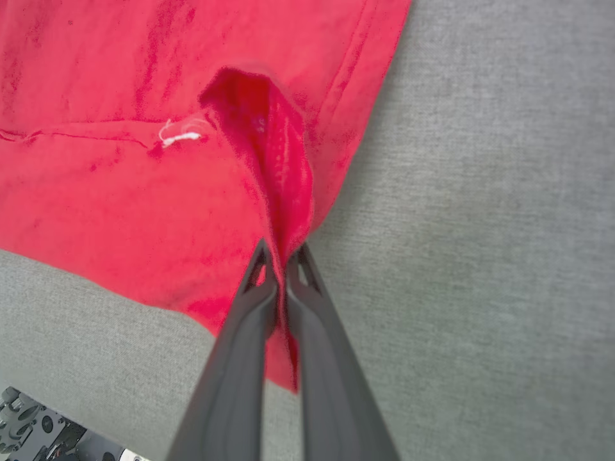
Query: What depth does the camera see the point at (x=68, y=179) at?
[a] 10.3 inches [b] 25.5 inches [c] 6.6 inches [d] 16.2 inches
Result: c
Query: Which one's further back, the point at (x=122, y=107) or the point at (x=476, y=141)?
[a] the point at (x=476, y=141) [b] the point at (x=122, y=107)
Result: b
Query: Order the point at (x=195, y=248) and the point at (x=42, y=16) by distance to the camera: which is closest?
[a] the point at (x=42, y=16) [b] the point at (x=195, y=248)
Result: b
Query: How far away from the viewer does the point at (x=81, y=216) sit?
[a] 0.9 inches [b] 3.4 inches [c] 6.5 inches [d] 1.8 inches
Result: c
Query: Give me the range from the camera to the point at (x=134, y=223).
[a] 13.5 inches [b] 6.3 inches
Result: b
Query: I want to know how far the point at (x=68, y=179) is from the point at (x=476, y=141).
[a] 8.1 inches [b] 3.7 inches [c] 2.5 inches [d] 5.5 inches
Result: a
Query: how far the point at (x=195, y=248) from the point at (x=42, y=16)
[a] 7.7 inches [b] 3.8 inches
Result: a
